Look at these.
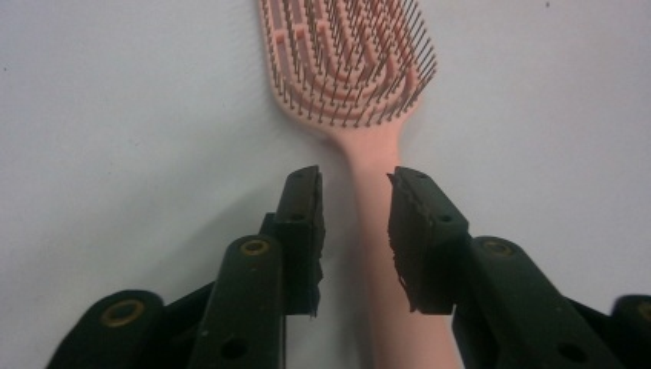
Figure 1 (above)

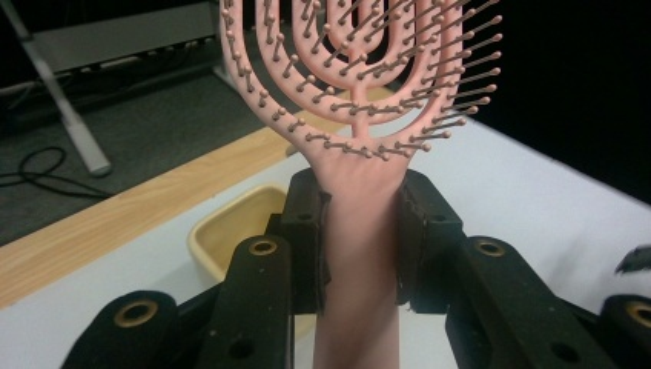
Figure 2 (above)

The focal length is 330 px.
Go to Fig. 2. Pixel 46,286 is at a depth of 30.6 centimetres.
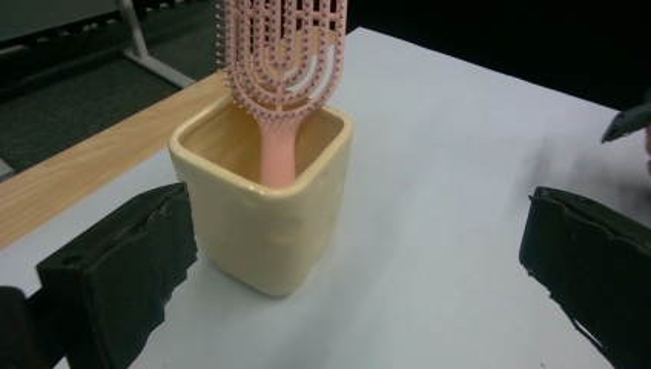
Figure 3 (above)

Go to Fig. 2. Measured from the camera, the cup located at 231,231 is 25.9 centimetres away.
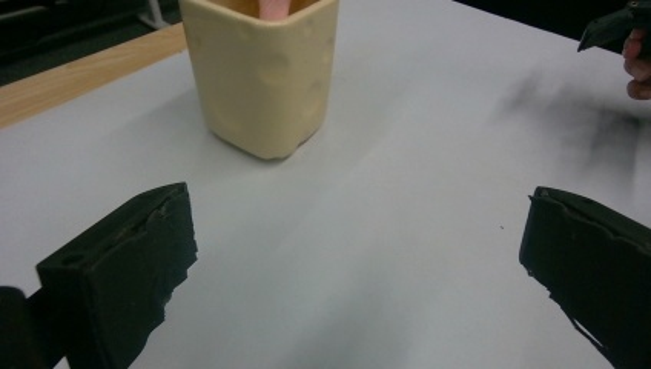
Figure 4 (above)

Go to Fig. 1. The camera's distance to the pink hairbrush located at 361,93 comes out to 15.1 centimetres.
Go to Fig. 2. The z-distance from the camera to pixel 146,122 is 152.6 centimetres.
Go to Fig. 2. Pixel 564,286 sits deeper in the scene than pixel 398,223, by 24.5 centimetres.
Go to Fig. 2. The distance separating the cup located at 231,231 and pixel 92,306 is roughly 15.6 centimetres.
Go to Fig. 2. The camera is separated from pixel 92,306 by 29.4 centimetres.
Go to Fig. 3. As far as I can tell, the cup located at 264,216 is 16.3 centimetres from the camera.
